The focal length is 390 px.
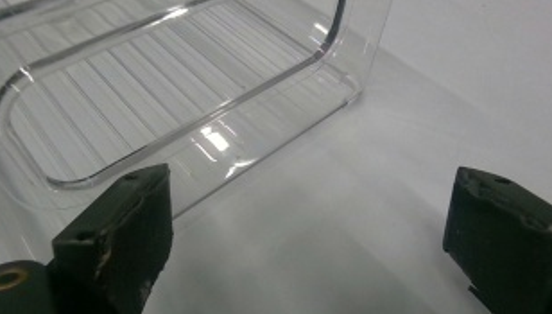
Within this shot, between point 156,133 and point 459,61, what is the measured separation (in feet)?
0.486

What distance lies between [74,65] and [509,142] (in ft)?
0.630

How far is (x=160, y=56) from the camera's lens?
183 mm

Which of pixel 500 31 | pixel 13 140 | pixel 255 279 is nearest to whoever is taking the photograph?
pixel 255 279

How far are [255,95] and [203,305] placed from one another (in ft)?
0.302

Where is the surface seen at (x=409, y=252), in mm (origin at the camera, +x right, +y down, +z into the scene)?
(45, 32, 132)

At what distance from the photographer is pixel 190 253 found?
0.127 meters

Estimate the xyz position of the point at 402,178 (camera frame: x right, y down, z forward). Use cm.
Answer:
(4.8, 0.8, 15.0)

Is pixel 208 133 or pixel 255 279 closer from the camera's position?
pixel 255 279

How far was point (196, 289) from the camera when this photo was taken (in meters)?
0.119

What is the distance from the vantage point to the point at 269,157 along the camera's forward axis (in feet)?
0.500

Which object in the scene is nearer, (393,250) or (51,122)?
(393,250)

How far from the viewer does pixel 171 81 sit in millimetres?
174

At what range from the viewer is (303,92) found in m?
0.175

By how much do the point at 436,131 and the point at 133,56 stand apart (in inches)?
5.51

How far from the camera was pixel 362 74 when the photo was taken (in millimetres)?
183

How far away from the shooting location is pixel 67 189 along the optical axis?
0.453 ft

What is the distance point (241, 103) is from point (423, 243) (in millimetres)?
92

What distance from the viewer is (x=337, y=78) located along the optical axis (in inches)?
7.17

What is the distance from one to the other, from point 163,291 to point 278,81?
10.3cm

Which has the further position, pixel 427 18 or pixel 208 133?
pixel 427 18

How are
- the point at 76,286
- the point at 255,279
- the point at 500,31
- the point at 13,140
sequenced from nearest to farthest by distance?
the point at 76,286
the point at 255,279
the point at 13,140
the point at 500,31

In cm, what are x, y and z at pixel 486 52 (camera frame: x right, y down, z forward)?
(10.7, -5.2, 20.0)
